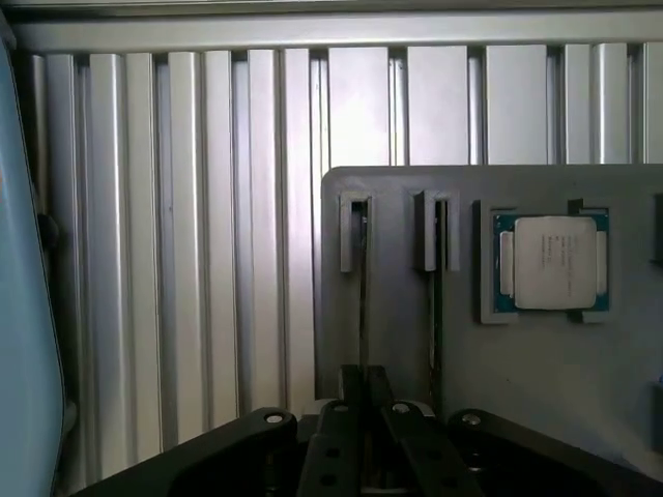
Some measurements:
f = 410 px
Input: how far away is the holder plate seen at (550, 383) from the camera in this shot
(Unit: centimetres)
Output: 19.9 centimetres
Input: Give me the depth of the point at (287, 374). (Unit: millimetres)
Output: 207 millimetres
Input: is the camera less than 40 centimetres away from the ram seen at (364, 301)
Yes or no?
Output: yes
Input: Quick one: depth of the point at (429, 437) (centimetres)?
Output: 9.1 centimetres
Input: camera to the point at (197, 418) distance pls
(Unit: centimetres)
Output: 20.7 centimetres
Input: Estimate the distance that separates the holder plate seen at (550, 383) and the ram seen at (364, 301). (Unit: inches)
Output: 4.0 inches
